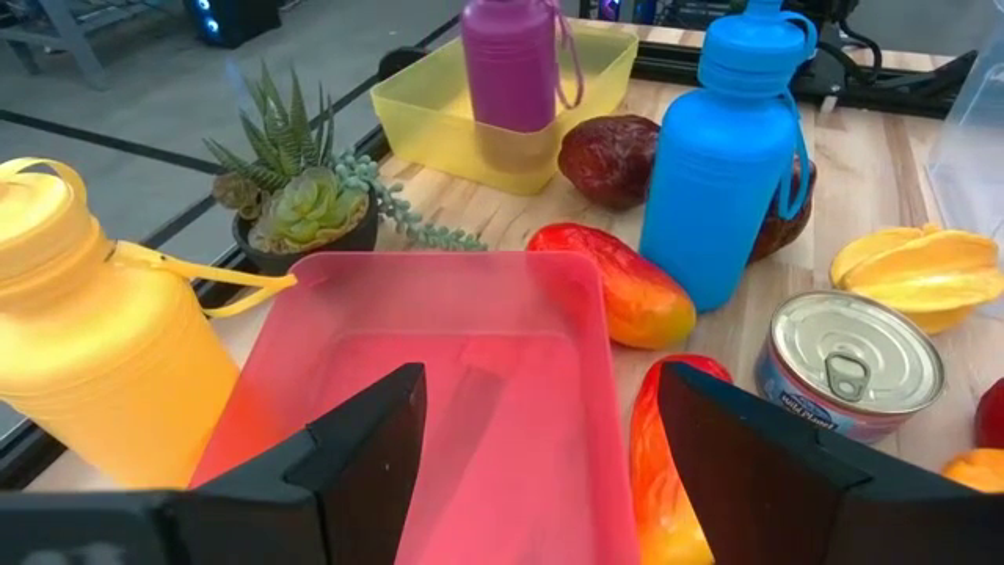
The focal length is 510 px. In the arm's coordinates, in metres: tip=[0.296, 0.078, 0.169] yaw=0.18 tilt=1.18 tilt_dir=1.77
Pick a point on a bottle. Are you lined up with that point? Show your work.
Bottle: pixel (510, 63)
Spot straight below the gripper: below the picture
Error right in the picture ≈ -0.008 m
Error up in the picture ≈ 0.335 m
Picture right, in the arm's axes = (cos(yaw), sin(yaw)) = (cos(0.18), sin(0.18)) = (0.984, 0.179)
Picture up, in the arm's axes = (-sin(yaw), cos(yaw)) = (-0.179, 0.984)
Move = error right * picture right + error up * picture up = -0.008 * (0.984, 0.179) + 0.335 * (-0.179, 0.984) = (-0.068, 0.328) m
Target = tip + move = (0.296, 0.078) + (-0.068, 0.328) = (0.228, 0.406) m
Length of the move = sqrt((-0.068)^2 + 0.328^2) = 0.335 m
Lined up (within 0.02 m)? 0.335 >= 0.02, so no
